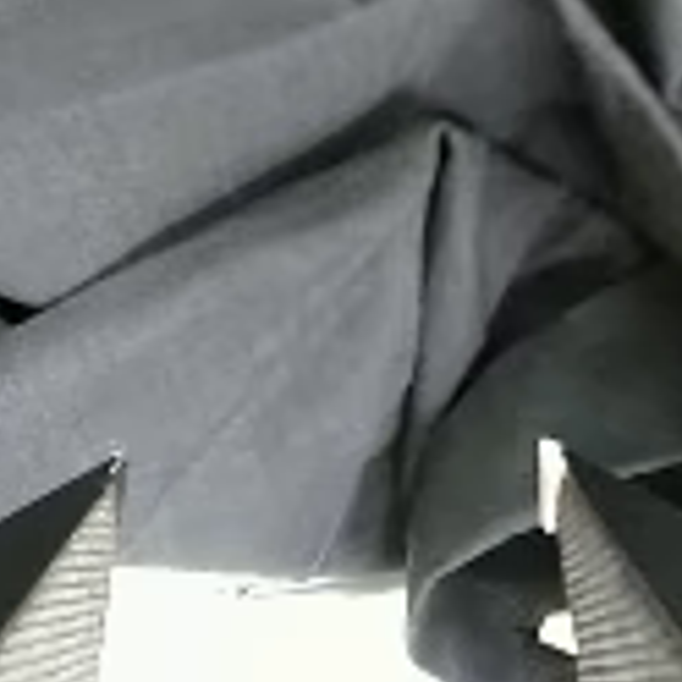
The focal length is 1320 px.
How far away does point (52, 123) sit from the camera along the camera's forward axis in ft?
0.931

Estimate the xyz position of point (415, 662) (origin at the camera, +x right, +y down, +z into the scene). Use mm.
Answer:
(20, 88, 364)

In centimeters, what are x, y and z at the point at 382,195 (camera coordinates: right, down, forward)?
(1.0, -3.6, 32.5)

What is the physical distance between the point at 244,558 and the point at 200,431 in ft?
0.152

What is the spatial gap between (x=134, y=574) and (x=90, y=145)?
119 millimetres

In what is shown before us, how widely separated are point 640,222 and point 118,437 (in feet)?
0.523

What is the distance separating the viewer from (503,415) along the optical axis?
0.354 m

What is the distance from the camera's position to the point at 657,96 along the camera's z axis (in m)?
0.368

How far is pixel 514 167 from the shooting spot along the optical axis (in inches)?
14.14

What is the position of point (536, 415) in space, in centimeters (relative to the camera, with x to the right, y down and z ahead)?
(5.1, 2.0, 35.1)

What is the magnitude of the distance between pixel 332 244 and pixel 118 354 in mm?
59

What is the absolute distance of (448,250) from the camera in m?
0.346

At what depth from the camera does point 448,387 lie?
1.191ft

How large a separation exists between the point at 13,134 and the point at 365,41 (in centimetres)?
9.0

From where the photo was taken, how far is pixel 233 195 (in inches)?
12.59

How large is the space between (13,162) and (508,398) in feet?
0.485

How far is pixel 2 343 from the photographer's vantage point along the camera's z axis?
296mm

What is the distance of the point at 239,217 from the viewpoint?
0.317 metres
